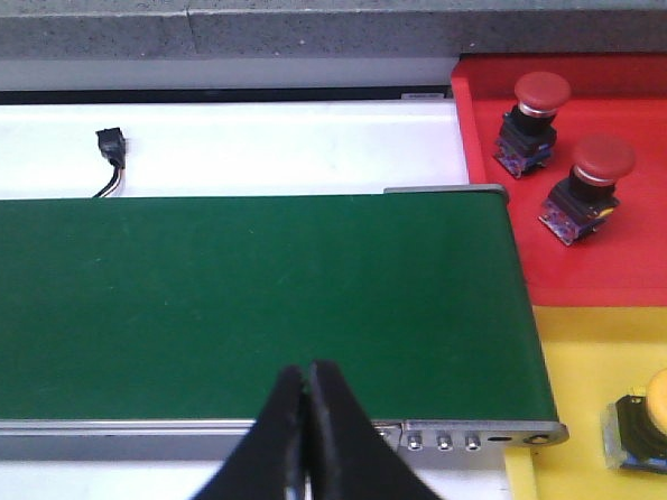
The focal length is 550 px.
Question: Along the horizontal axis, does the yellow tray located at (577,450) sit right of the gripper?
Answer: Yes

Question: What should the robot do to move the yellow tray located at (577,450) to where the red tray located at (622,270) is? Give the distances along the camera's left/right, up/down and forward/back.
Answer: 64 mm to the right, 102 mm up, 67 mm forward

